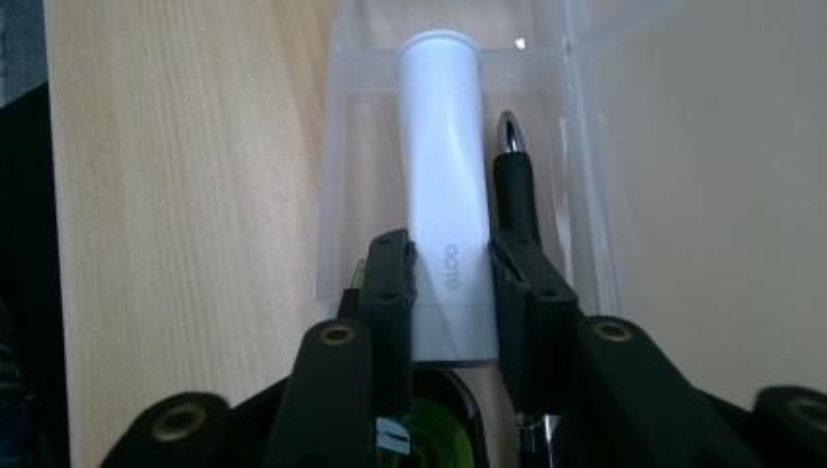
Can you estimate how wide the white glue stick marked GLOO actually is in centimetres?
1.7
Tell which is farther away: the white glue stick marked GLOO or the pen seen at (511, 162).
pen
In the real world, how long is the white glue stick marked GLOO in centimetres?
7.3
